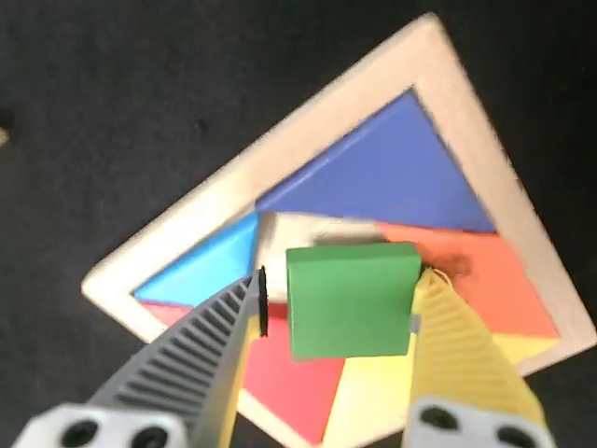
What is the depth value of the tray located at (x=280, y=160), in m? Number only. 0.110
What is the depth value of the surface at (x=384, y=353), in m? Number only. 0.134
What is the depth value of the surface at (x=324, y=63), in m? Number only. 0.104
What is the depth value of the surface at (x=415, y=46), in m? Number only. 0.097
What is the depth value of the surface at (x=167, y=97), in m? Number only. 0.108
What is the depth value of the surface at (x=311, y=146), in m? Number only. 0.108
